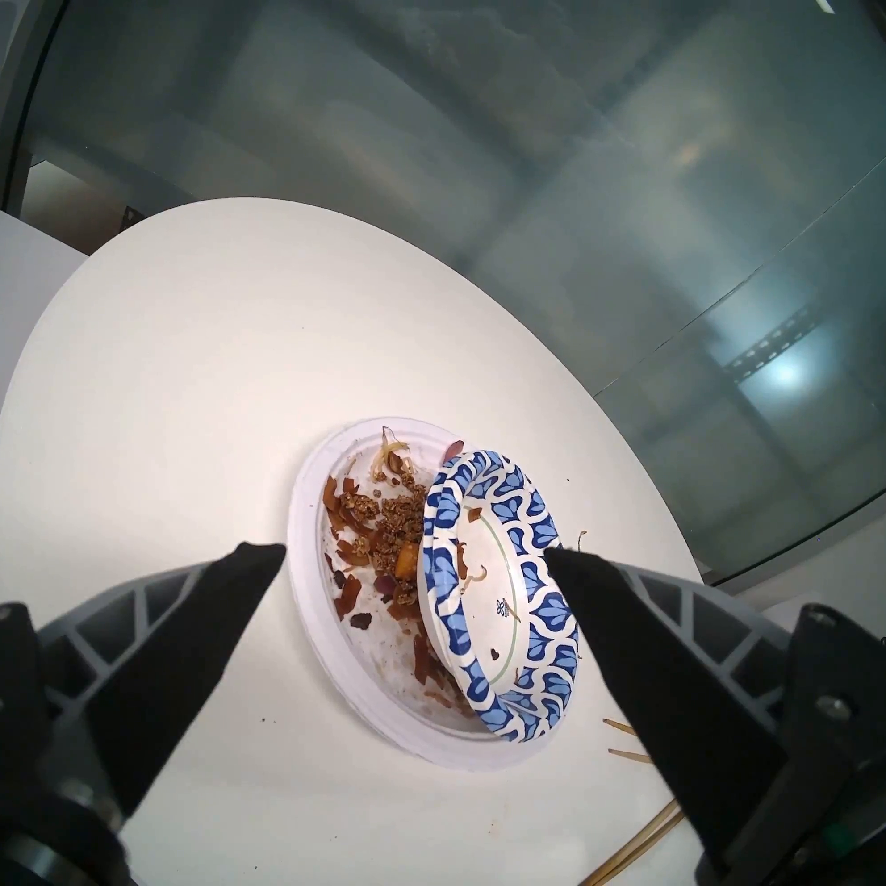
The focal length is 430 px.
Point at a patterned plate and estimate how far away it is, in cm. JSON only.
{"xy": [498, 592], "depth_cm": 32.7}
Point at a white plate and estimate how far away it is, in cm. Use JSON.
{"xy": [305, 556], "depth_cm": 23.7}
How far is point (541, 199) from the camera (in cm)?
78.4
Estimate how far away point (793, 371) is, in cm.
97.8
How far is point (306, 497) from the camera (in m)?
0.261
